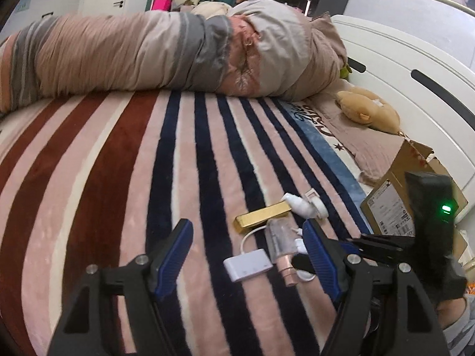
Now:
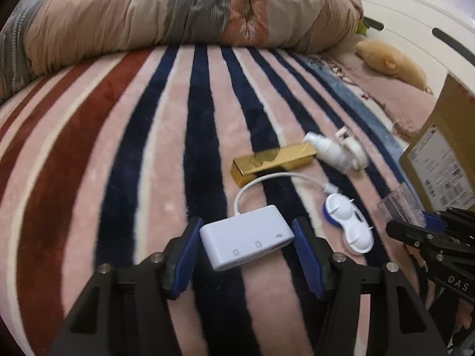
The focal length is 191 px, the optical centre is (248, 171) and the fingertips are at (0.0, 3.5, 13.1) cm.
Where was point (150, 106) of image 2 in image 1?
[167, 165]
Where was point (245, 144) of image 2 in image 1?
[241, 203]
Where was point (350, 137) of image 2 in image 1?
[316, 195]
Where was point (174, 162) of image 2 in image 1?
[194, 216]
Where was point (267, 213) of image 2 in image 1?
[259, 253]
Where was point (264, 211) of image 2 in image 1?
[257, 252]
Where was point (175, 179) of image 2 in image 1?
[196, 228]
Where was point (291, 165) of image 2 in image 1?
[274, 218]
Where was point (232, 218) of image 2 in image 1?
[239, 255]
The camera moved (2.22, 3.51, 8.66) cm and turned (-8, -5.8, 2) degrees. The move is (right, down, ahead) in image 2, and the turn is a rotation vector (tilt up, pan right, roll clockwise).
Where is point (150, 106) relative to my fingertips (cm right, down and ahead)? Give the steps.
In image 1: (167, 165)
Lens distortion: too large to triangulate
Estimated depth ≈ 20.9 cm
Right of the camera ≈ -12.3 cm
Down from the camera ≈ -8.2 cm
From the fingertips = (right, down, depth) - fingertips = (-12.3, -8.2, 20.9) - (0.0, 3.5, 13.1) = (-12.3, -11.7, 7.8) cm
Is that point where the fingertips would close? no
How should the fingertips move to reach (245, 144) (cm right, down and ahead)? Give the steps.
In image 1: (241, 203)
Lens distortion: small
With the camera's turn undone = (241, 203) rotated by (8, 5.8, -2) degrees = (261, 176)
Parallax in y = 176 - 144 = 32 px
Pixels from centre = 176 - 171 = 5 px
Depth = (focal length × move down - pixels from centre × move ahead) / parallax = (191 × 3.51 - 5 × 8.66) / 32 = (670.41 - 43.3) / 32 = 627.11 / 32 = 19.6 cm
Right of the camera = (x - centre x) × depth / focal length = (245 - 248) × 19.6 / 191 = -0.3 cm
Down from the camera = (y - centre y) × depth / focal length = (144 - 171) × 19.6 / 191 = -2.8 cm
From the fingertips = (right, down, depth) - fingertips = (-0.3, -2.8, 19.6) - (0.0, 3.5, 13.1) = (-0.3, -6.3, 6.5) cm
Is that point where the fingertips would close? no
